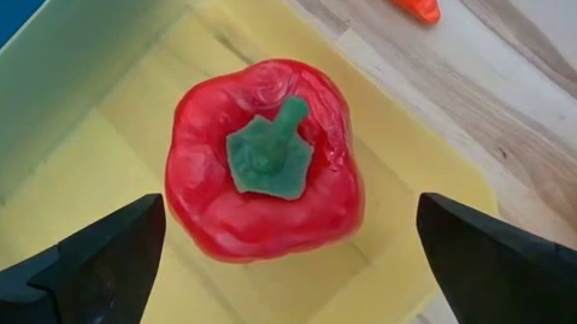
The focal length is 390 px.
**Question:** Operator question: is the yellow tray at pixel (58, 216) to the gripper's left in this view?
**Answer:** Yes

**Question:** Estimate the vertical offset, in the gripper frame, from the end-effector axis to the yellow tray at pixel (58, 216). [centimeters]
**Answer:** Down 6 centimeters

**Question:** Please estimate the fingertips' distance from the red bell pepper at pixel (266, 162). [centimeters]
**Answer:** Approx. 2 centimeters

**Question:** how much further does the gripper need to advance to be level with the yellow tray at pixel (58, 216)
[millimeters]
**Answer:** Approx. 99 millimeters

